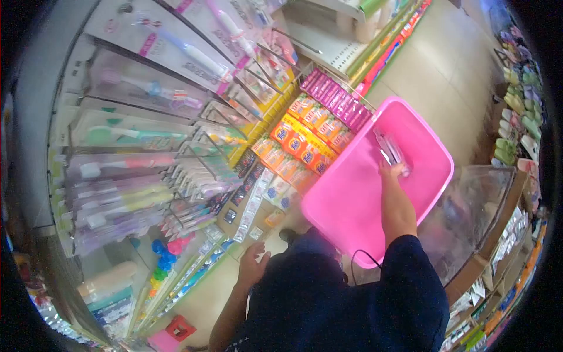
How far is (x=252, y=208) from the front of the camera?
2.717ft

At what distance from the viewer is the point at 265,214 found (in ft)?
2.719

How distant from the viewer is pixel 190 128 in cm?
29.8

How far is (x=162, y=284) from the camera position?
677mm

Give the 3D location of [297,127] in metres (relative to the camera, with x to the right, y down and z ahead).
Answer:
(0.080, -0.151, 0.705)

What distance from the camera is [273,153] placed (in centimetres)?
76.7

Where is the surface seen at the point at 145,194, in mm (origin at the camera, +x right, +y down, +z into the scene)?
(-218, 47, 242)

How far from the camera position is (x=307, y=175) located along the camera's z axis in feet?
2.435

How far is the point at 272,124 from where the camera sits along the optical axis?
79.0 cm

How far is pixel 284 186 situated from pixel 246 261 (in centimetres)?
38.2

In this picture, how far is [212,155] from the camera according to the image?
0.529 metres

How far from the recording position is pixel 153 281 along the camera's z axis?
0.644 m

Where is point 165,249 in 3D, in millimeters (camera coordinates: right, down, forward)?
(-423, 318, 538)
